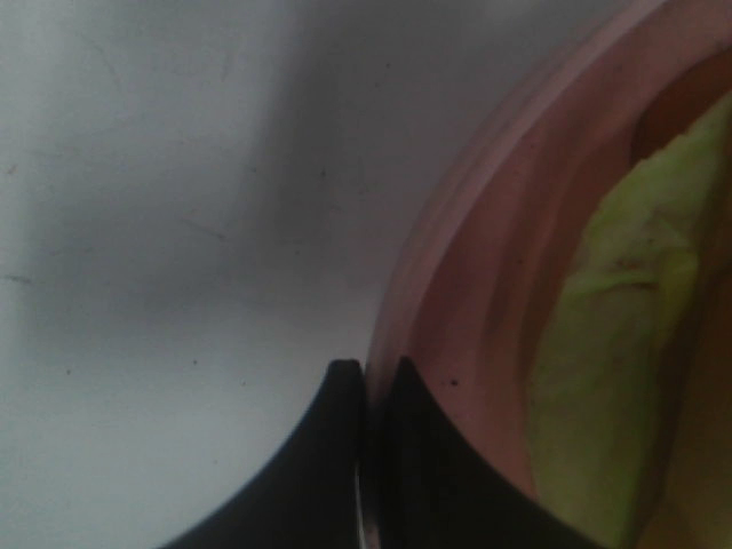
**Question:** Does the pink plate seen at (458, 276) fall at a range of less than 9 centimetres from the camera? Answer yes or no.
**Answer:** no

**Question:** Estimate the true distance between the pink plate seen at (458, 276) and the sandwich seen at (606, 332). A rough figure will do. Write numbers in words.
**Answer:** four centimetres

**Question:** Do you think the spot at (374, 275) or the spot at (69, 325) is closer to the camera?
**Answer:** the spot at (69, 325)

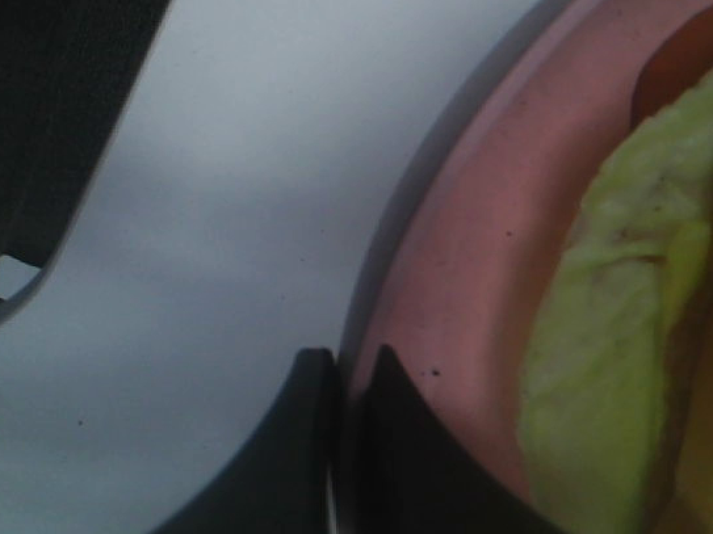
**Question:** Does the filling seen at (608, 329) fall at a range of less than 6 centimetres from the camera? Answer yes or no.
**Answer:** no

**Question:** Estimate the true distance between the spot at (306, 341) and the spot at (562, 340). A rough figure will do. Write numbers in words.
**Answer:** twelve centimetres

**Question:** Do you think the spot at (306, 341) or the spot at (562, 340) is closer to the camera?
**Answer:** the spot at (562, 340)

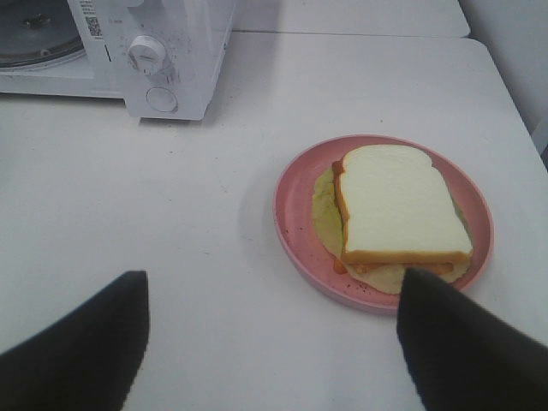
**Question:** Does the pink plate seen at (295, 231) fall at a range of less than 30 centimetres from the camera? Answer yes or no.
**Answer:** no

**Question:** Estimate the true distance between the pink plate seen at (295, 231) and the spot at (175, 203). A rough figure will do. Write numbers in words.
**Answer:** fourteen centimetres

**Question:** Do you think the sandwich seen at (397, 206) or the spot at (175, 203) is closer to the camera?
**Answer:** the sandwich seen at (397, 206)

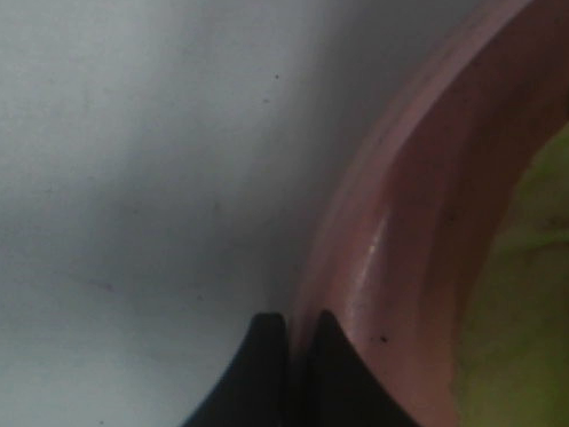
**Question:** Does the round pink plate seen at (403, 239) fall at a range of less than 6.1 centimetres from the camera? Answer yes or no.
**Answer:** no

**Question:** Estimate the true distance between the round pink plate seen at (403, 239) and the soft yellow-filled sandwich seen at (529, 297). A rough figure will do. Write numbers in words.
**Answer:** three centimetres

